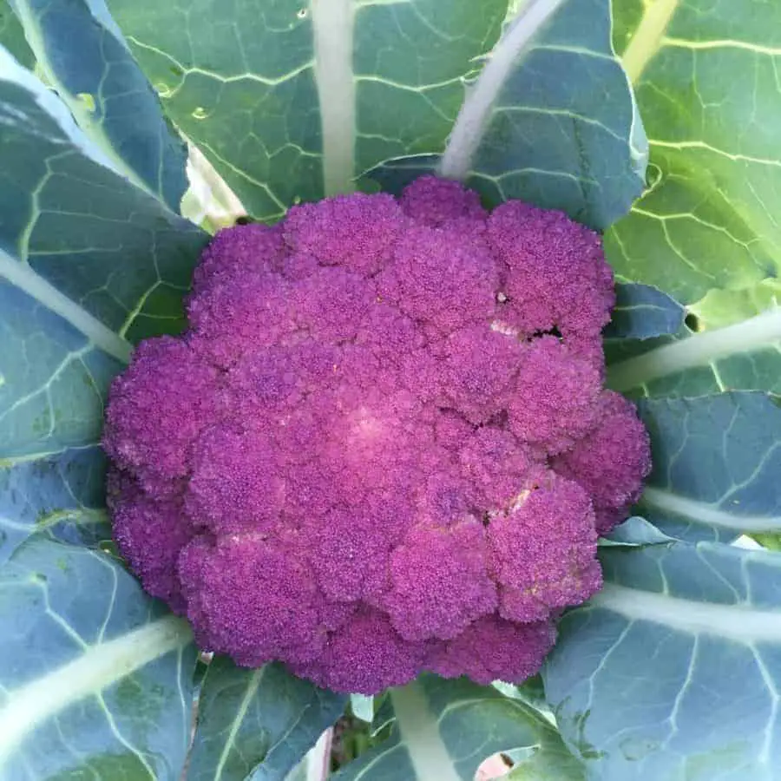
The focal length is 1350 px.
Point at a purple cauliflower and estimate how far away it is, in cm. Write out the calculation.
Pixel: (381, 441)
Endpoints: (142, 580), (611, 302)
Apparent size = √((611 − 142)² + (580 − 302)²) = 545 px
Physical size ≈ 17.0 cm
Distance from the camera = focal length × physical size ÷ apparent size = 1350 × 17.0 ÷ 545 = 42.1 cm
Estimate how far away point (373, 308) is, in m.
0.424
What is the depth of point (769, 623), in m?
0.397
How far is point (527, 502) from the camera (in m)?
0.413
